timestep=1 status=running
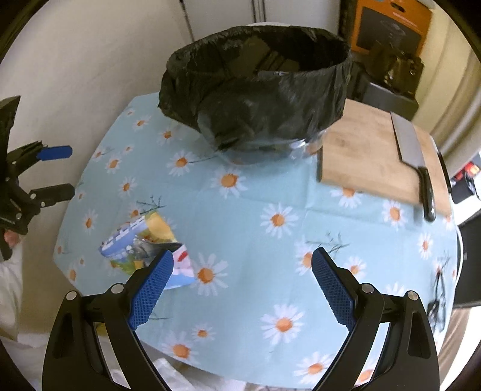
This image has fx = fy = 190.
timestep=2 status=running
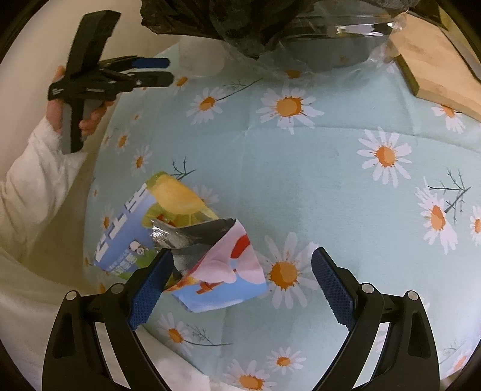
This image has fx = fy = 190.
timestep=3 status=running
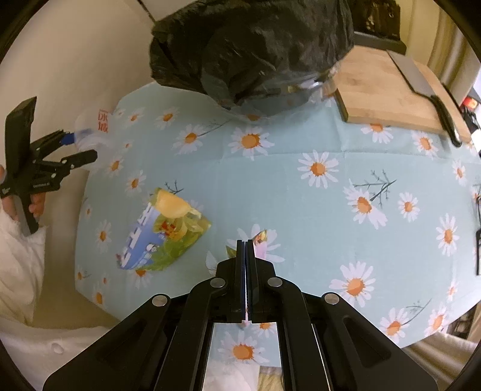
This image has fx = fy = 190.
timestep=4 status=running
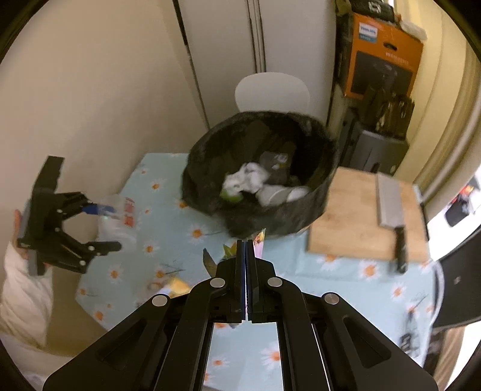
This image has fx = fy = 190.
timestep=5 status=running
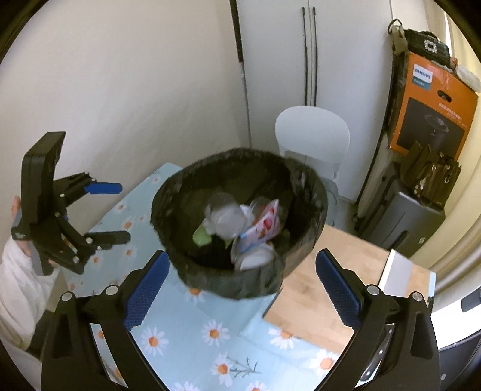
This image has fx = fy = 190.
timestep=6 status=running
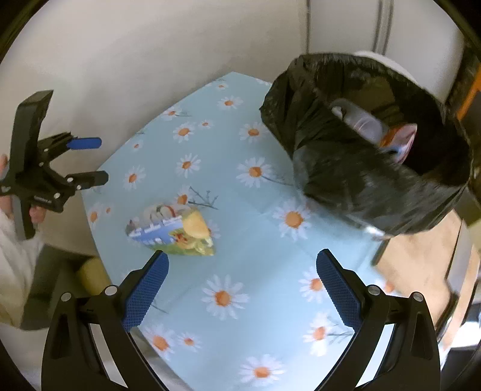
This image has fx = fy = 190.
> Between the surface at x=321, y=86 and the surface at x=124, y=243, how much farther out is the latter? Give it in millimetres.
75 millimetres
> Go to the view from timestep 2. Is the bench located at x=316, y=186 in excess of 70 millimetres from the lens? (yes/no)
yes
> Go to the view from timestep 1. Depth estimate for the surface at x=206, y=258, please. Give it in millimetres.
261 millimetres
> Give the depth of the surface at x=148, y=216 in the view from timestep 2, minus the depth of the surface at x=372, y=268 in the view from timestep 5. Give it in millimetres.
-186 millimetres
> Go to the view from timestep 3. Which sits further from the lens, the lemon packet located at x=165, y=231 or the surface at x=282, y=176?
the surface at x=282, y=176
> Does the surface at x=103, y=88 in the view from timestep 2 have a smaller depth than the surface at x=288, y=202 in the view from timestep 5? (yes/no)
yes
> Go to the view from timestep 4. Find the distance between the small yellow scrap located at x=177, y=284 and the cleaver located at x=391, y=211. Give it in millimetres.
519 millimetres
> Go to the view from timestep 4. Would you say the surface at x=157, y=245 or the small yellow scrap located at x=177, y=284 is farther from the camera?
the surface at x=157, y=245
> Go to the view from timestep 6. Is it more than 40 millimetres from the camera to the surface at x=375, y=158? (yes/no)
yes
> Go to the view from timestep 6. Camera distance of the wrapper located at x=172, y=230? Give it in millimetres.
214 millimetres
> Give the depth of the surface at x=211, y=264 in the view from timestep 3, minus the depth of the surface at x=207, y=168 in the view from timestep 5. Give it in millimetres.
-125 millimetres
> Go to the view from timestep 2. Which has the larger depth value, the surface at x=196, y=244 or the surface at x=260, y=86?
the surface at x=260, y=86
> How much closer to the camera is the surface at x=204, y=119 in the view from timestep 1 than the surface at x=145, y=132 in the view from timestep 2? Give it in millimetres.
58 millimetres
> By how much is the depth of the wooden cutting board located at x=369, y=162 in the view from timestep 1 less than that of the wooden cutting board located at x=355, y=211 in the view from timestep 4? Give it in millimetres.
112 millimetres
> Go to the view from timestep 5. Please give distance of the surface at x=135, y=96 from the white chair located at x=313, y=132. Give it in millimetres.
820 millimetres
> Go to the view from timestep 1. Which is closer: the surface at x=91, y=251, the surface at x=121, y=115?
the surface at x=91, y=251
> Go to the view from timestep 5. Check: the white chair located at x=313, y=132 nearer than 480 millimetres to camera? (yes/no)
no
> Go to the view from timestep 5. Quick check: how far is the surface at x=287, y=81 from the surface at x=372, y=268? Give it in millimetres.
1174 millimetres
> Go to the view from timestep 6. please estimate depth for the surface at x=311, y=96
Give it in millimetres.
122 millimetres
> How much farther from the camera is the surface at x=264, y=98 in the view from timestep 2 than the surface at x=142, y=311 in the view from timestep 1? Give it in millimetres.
111 millimetres
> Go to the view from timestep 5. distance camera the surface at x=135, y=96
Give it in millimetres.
506 millimetres
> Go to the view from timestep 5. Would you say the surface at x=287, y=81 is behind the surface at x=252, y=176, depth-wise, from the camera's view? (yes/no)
yes
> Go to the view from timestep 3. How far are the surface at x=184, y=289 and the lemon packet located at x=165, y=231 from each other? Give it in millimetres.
92 millimetres
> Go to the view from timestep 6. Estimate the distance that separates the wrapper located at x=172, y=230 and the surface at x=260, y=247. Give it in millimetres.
125 millimetres
